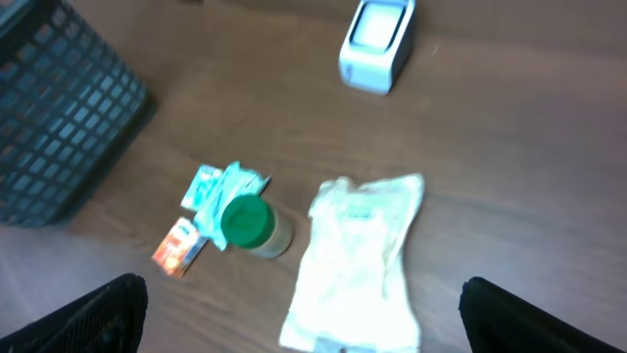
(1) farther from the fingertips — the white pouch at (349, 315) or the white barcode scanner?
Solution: the white barcode scanner
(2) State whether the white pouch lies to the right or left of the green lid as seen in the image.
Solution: right
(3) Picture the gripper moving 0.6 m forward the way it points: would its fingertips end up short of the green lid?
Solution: no
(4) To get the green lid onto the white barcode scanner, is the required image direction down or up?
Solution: up
